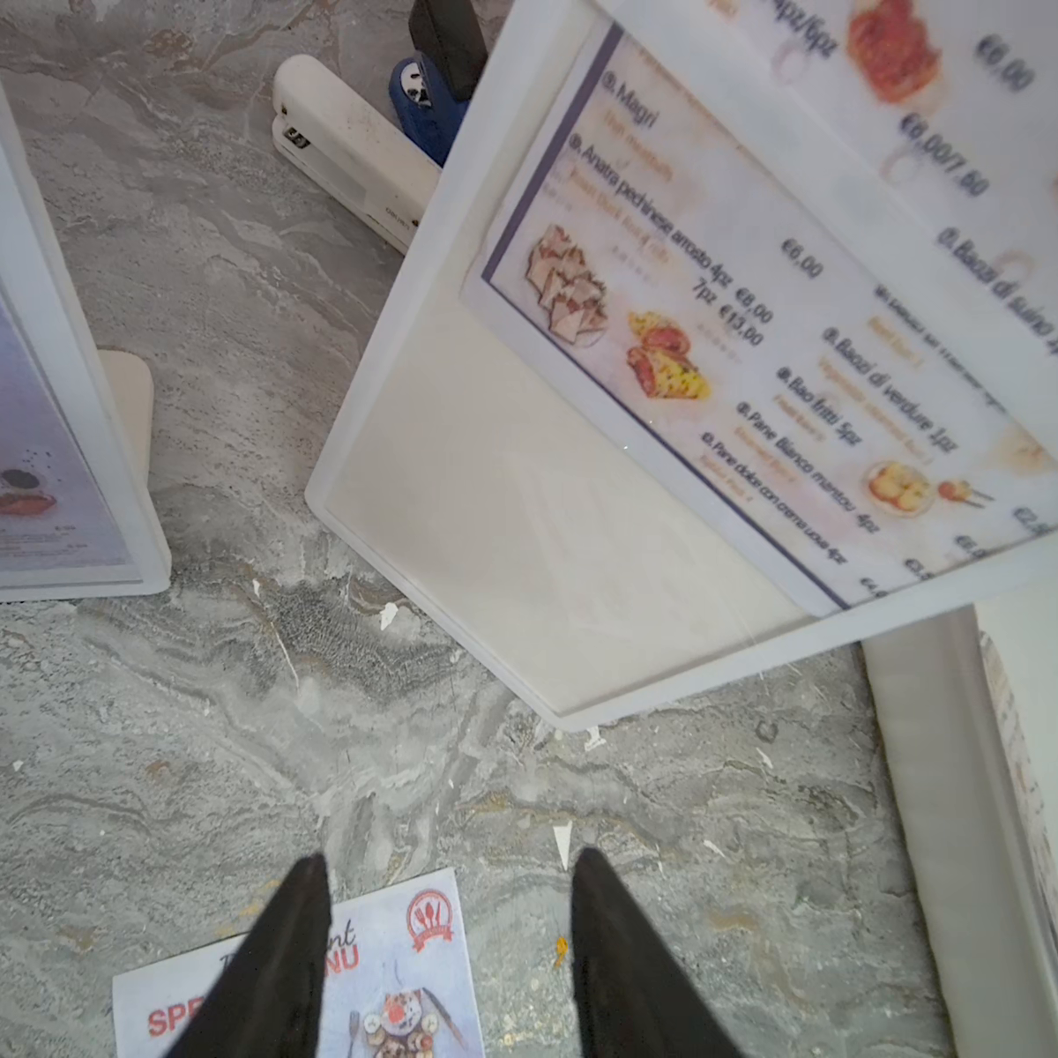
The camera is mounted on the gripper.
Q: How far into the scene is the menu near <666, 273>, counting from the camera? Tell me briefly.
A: Roughly 12.6 cm.
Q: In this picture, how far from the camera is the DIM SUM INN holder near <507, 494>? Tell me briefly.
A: Estimated at 19.7 cm.
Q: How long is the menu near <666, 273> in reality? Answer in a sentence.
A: My estimate is 13.4 cm.
